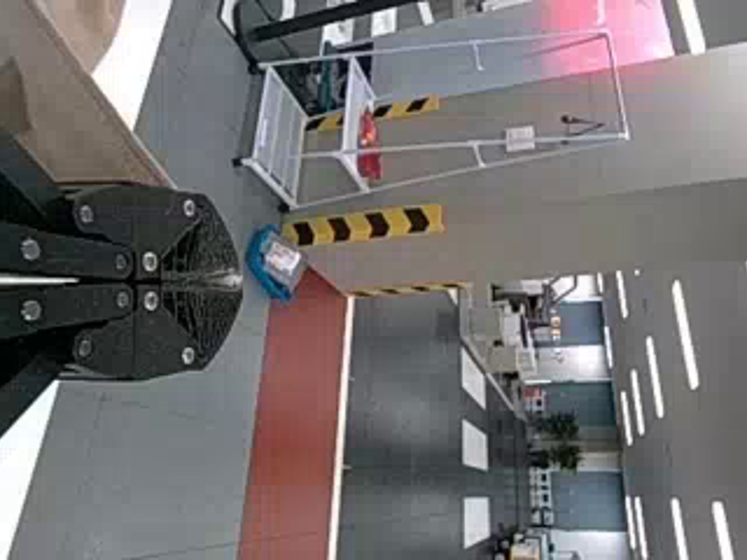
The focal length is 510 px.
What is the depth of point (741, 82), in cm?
206.5
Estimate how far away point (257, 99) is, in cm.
235.5
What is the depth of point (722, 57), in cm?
214.4
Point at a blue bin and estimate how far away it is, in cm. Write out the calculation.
Position in the image: (257, 264)
Edges: (251, 238), (295, 287)
Size in pixels = √((295 - 251)² + (287 - 238)²) = 66 px
Actual size ≈ 28.5 cm
Depth = focal length × actual size / size in pixels = 510 × 28.5 / 66 = 220.2 cm
